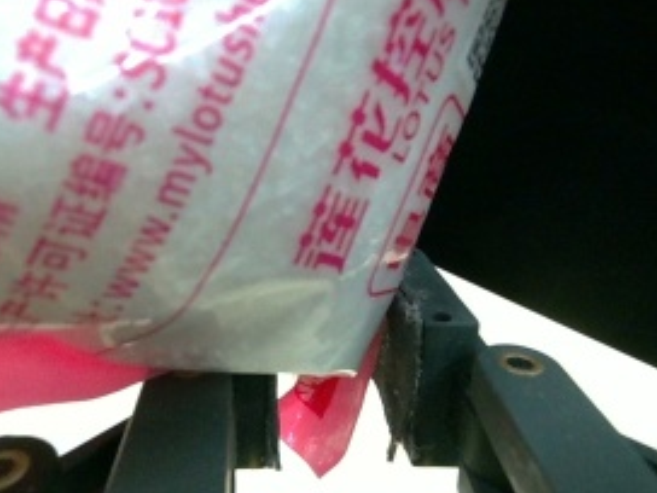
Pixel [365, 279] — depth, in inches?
Approx. 2.9 in
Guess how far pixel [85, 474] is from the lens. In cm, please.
Approx. 5.9 cm
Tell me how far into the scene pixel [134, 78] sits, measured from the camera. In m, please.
Approx. 0.049 m
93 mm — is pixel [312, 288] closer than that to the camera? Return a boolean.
True
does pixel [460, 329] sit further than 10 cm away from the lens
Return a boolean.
False
